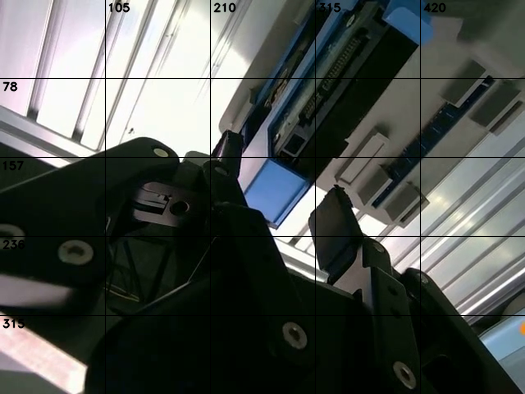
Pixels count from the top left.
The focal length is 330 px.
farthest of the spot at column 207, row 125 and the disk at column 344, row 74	spot at column 207, row 125
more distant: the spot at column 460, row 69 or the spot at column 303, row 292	spot at column 460, row 69
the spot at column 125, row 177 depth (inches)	3.4
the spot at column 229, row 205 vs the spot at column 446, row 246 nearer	spot at column 229, row 205
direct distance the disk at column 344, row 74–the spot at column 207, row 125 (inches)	7.5
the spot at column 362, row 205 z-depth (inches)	12.7
